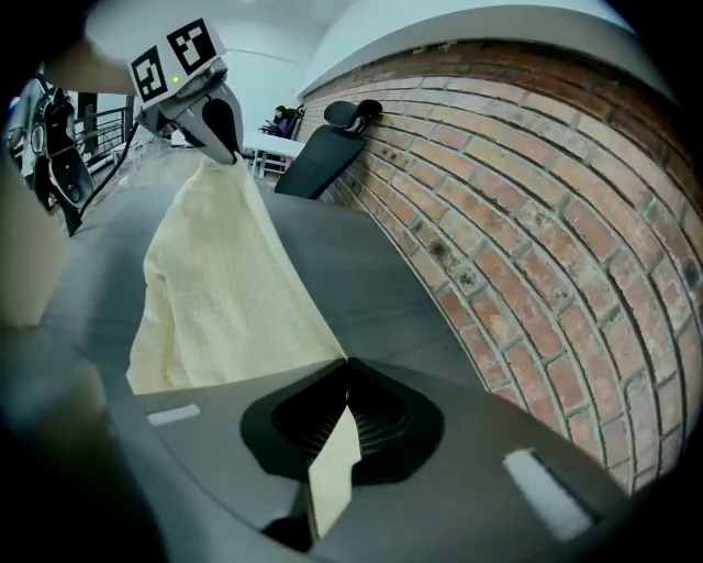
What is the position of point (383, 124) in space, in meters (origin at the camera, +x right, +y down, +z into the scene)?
(0.134, -0.587, 0.499)

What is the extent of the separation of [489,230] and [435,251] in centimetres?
12.9

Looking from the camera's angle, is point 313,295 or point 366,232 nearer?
point 313,295

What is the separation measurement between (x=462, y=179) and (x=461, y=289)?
9.66 inches

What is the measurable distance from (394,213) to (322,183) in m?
0.284

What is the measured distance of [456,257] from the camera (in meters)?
0.323

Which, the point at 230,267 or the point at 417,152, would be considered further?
the point at 417,152

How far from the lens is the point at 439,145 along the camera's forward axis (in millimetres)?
332

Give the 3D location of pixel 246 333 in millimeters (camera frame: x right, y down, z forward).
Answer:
(-109, 60, 157)

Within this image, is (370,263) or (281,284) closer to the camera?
(281,284)

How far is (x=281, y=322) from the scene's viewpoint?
18.2 cm

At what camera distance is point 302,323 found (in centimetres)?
19.3

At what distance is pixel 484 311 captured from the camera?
0.269 metres

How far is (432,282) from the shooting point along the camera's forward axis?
1.226ft

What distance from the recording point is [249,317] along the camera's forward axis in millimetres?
168

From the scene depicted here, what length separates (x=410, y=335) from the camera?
26.5 centimetres

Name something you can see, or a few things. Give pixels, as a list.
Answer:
- brick wall (528, 198)

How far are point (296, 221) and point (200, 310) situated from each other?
268 mm
